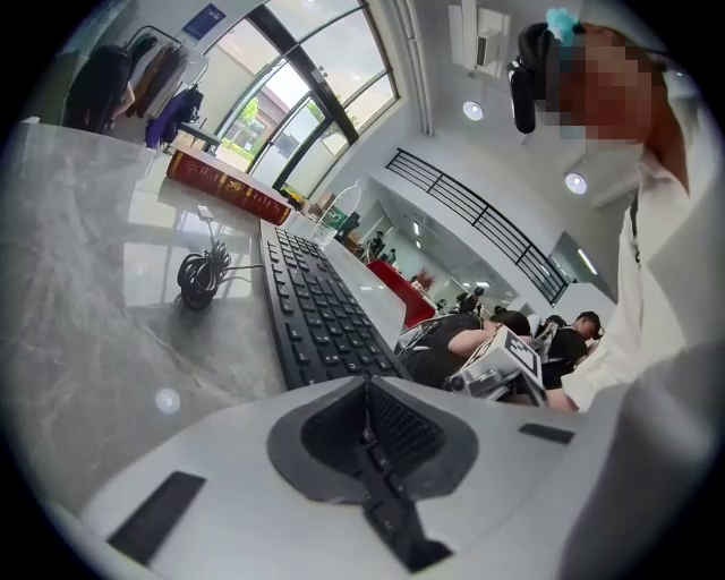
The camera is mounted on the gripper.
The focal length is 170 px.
Where along the depth axis is the keyboard at (x=324, y=312), counting from the camera, in m?
Answer:
0.17
What's the depth of the spot at (x=337, y=186) in this frame, in m?
Answer:
3.65
distance from camera to the spot at (x=364, y=153), in m?
Answer:
3.43
Is the spot at (x=400, y=250) farther from the camera than the spot at (x=341, y=414), or is it the other way around?
Answer:
spot at (x=400, y=250)
Estimate depth: the spot at (x=471, y=189). In m, please.
Answer:
3.28
Of the spot at (x=404, y=170) and the spot at (x=273, y=150), is the latter farther from the camera? Return a boolean.
Answer:
False
